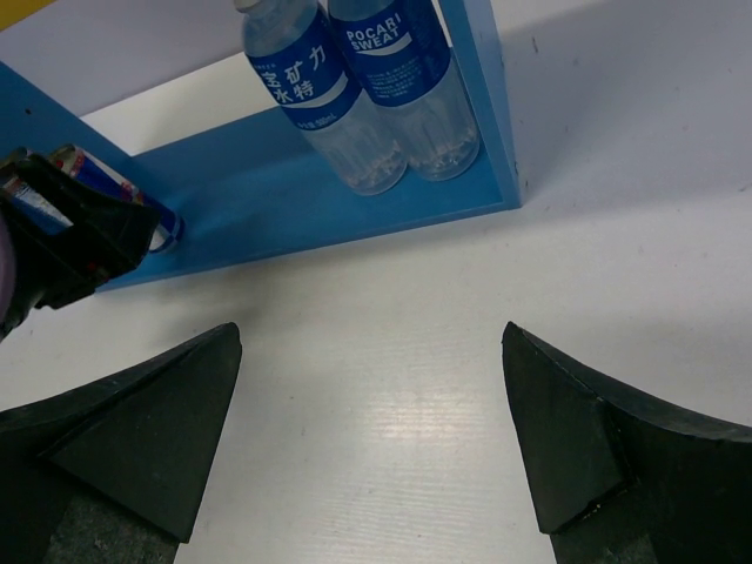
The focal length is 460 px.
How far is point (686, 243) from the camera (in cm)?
31.3
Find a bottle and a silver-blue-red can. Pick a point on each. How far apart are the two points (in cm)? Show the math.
Bottle: at (290, 47), depth ≈ 29.0 cm
Silver-blue-red can: at (72, 159), depth ≈ 40.5 cm
Gap in the image plane ≈ 22.2 cm
Depth gap = 40.5 - 29.0 = 11.5 cm
Straight-line distance = √(gap in the image plane² + depth gap²) = √(22.2² + 11.5²) = 25.0 cm
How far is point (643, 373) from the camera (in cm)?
29.2
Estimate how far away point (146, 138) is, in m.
0.652
